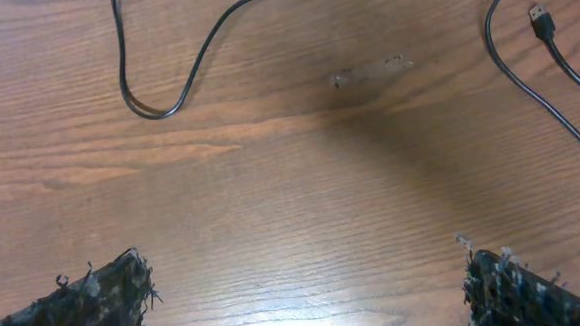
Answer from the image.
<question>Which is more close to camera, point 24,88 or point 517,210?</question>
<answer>point 517,210</answer>
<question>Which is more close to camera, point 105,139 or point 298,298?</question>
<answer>point 298,298</answer>
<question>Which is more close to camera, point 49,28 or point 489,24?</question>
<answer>point 489,24</answer>
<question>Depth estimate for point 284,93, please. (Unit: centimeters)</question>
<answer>32.3 centimetres</answer>
